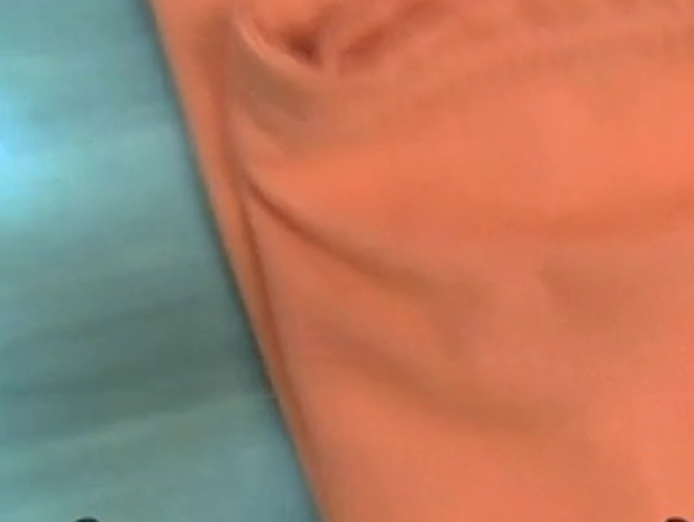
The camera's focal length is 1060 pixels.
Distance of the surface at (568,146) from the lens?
19.4 cm.

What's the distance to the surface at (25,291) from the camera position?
19.6 cm, roughly.

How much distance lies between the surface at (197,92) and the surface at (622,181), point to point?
Roughly 7.8 cm in a straight line.

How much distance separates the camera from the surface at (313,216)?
Its depth is about 18.6 cm.

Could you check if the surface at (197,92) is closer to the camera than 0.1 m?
No

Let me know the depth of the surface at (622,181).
It's roughly 19.6 cm from the lens.

